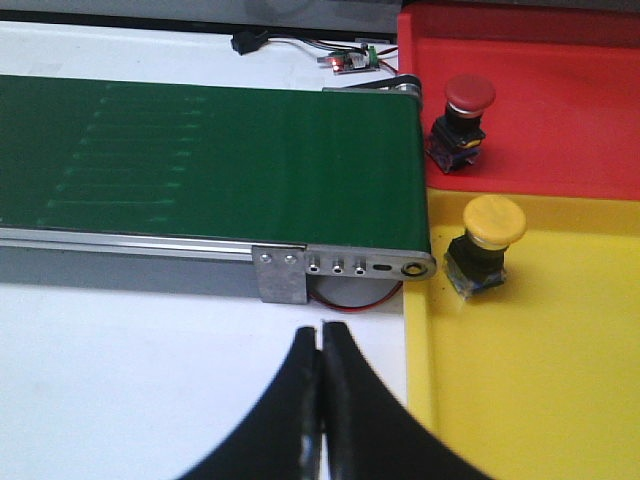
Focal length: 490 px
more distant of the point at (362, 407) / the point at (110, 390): The point at (110, 390).
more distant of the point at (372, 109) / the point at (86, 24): The point at (86, 24).
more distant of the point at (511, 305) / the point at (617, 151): The point at (617, 151).
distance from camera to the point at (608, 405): 31.1 cm.
